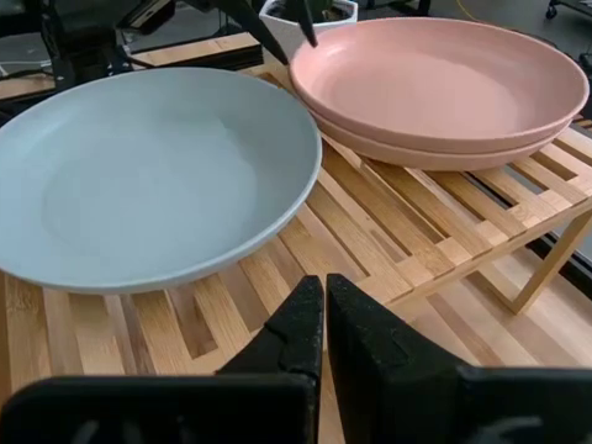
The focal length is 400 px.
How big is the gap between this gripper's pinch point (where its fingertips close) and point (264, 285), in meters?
0.09

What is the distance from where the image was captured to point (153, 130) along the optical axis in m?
0.27

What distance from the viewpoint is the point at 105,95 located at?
27.1 centimetres

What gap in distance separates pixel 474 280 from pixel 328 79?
247 mm

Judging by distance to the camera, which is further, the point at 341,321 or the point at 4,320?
the point at 4,320

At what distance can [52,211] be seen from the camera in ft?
0.70

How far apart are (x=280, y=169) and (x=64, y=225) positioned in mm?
123

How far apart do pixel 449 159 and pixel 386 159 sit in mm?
35

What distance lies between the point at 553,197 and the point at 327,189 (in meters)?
0.14

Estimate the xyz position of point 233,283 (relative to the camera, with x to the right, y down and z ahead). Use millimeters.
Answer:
(-31, 30, 200)

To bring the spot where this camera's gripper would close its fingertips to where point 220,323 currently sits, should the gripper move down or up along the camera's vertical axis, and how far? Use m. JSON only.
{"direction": "down", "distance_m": 0.028}

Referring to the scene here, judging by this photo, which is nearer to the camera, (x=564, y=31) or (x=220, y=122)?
(x=220, y=122)

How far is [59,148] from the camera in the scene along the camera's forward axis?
0.24 metres

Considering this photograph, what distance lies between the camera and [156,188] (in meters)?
0.24

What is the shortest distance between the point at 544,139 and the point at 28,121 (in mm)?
305

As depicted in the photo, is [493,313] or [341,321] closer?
[341,321]

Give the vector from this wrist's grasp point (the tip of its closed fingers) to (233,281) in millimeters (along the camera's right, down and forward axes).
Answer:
(-39, 11, 91)

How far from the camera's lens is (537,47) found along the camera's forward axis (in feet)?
0.98

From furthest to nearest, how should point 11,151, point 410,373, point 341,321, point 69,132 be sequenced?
1. point 69,132
2. point 11,151
3. point 341,321
4. point 410,373

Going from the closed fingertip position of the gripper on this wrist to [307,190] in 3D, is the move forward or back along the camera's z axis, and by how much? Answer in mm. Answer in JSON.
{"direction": "forward", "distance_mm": 88}

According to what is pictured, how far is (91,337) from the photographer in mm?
176

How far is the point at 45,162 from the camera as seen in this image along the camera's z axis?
0.23m

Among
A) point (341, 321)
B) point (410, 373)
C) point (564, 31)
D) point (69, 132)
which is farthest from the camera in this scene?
point (564, 31)

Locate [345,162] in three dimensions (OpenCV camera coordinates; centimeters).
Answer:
(3.3, -4.0, 26.8)

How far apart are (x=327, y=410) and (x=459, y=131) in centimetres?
23.1

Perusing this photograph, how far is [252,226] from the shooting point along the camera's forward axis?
0.693ft

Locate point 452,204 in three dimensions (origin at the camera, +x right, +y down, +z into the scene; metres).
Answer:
(0.096, -0.011, 0.250)
